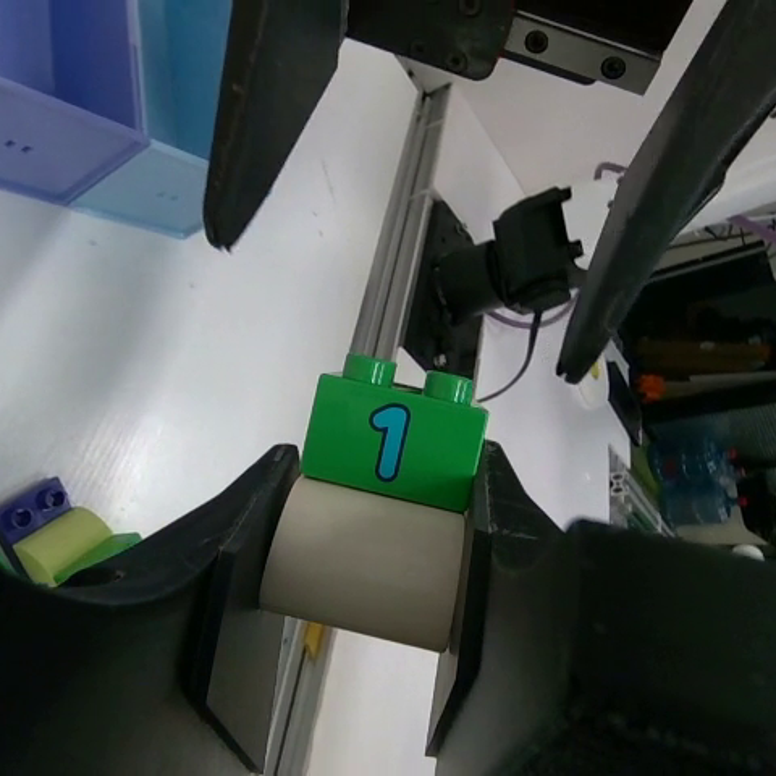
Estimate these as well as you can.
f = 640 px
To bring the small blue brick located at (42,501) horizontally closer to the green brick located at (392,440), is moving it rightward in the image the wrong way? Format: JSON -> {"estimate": "no"}
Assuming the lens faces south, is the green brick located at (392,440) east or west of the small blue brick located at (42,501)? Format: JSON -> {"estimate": "west"}
